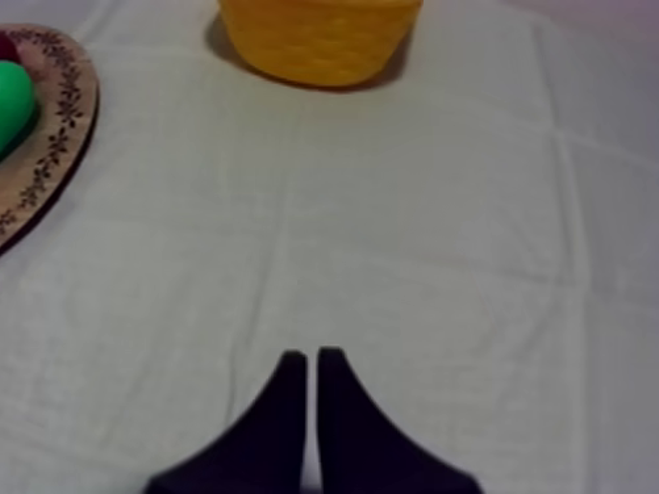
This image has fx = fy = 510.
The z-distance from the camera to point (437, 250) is 34.9 centimetres.
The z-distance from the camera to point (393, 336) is 31.2 centimetres.
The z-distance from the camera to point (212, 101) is 39.8 centimetres.
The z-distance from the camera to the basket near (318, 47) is 36.8 centimetres.
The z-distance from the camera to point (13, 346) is 27.4 centimetres.
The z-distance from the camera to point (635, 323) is 33.7 centimetres.
